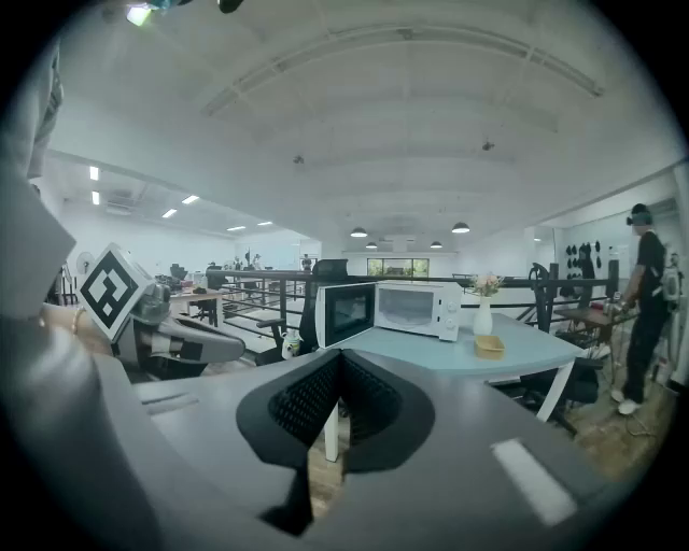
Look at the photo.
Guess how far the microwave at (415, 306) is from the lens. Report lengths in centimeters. about 75.5 cm
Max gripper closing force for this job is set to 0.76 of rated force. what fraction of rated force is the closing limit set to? The closing force limit is 0.76 of rated force.
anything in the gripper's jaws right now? No, nothing held
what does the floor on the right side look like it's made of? Wood or wood-look planks
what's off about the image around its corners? Dark fisheye vignetting
